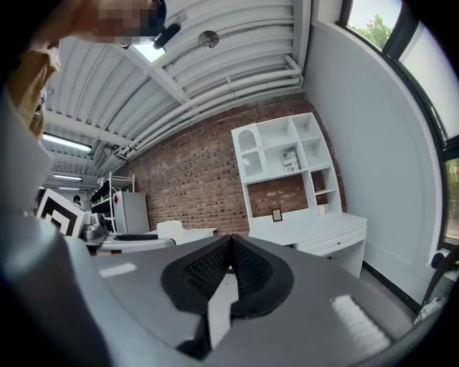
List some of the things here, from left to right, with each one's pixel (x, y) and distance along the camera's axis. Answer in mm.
small picture frame: [277, 216], 1155 mm
white desk with hutch: [322, 229], 616 mm

